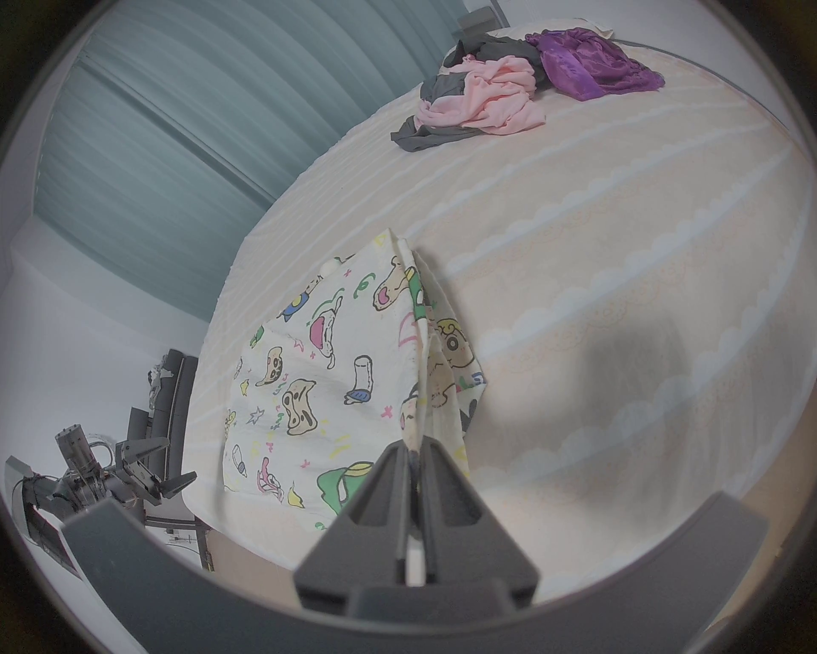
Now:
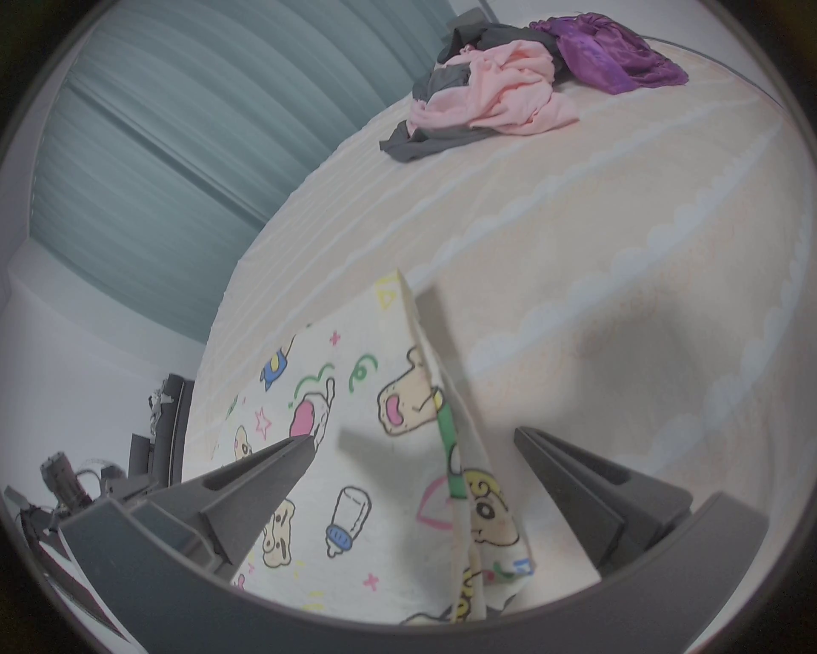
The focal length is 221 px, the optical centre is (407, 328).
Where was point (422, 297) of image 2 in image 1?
[419, 239]
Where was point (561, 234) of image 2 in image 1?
[508, 198]
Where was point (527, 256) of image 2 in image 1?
[485, 212]
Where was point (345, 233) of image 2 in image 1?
[361, 204]
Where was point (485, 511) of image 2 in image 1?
[452, 344]
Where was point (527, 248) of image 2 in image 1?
[485, 207]
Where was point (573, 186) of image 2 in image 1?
[523, 170]
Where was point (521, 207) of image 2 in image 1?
[486, 184]
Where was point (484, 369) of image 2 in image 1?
[454, 271]
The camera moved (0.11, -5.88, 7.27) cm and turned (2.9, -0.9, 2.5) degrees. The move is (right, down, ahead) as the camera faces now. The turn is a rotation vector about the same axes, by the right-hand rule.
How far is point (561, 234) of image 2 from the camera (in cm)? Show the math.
Match in image 1: (508, 198)
Lens distortion: too large to triangulate
Depth by eye ≈ 10.5 cm
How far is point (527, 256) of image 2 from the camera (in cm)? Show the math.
Match in image 1: (485, 212)
Lens distortion: too large to triangulate
Depth by eye ≈ 11.3 cm
